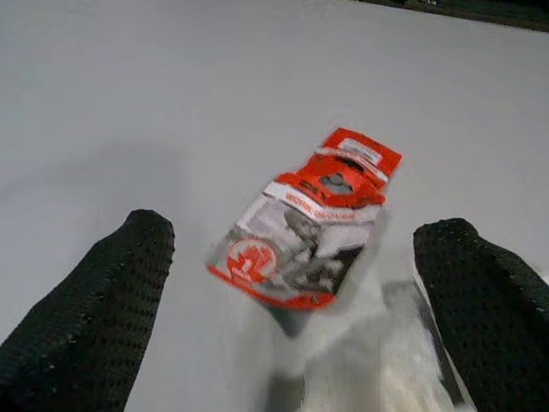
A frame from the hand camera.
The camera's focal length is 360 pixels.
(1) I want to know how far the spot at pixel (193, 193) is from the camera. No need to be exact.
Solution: 0.19 m.
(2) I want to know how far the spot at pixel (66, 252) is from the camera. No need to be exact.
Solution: 0.16 m.
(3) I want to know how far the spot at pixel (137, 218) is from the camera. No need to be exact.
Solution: 0.09 m.
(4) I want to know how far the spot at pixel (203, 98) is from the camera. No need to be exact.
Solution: 0.26 m.
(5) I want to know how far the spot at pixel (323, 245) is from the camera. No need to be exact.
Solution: 0.17 m.
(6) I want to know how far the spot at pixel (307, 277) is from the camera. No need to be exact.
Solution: 0.16 m.
